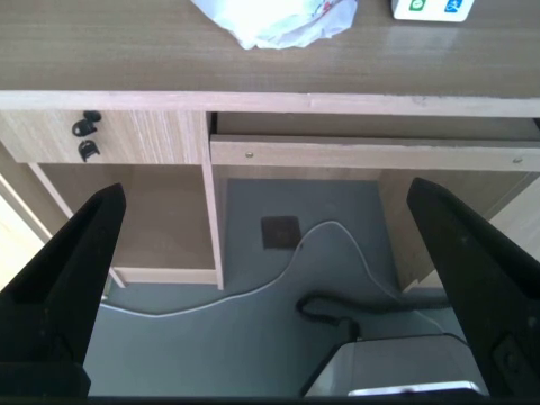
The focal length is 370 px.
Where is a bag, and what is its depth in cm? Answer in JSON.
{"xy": [277, 24], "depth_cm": 40.2}
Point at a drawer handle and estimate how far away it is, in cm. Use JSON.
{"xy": [84, 128], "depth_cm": 42.8}
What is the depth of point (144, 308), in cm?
93.6
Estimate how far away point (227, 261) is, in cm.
98.6
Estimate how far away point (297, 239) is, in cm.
101.0
